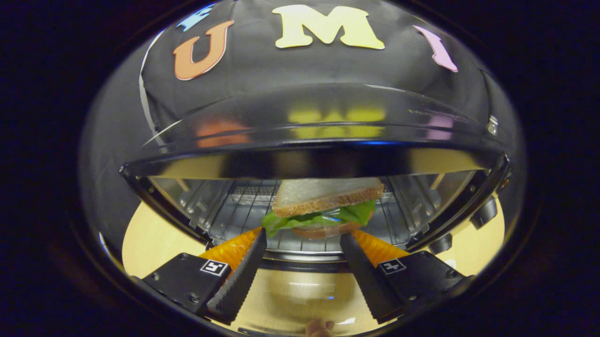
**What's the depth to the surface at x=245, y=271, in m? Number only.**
0.074

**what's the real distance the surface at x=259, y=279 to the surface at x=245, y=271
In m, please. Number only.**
0.114

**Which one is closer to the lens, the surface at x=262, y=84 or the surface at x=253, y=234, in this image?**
surface at x=253, y=234

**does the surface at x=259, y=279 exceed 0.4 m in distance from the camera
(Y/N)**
N.

